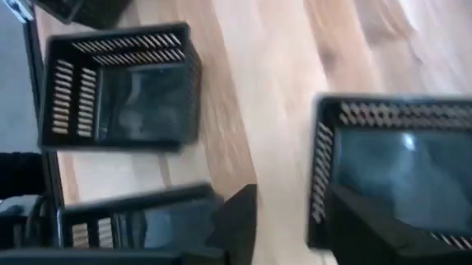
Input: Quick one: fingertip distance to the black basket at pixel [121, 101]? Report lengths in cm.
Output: roughly 26.9 centimetres
